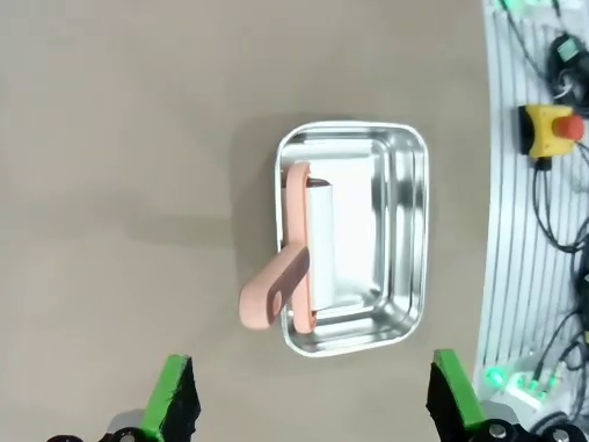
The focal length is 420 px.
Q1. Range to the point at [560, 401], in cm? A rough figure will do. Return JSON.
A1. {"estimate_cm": 59}

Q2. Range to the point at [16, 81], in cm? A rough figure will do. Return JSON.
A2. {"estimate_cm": 29}

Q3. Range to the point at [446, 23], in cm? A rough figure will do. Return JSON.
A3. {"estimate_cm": 38}

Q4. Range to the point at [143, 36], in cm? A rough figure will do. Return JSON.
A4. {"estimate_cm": 31}

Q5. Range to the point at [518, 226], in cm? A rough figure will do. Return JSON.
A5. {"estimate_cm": 62}

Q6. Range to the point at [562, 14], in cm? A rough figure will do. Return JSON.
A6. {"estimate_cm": 56}

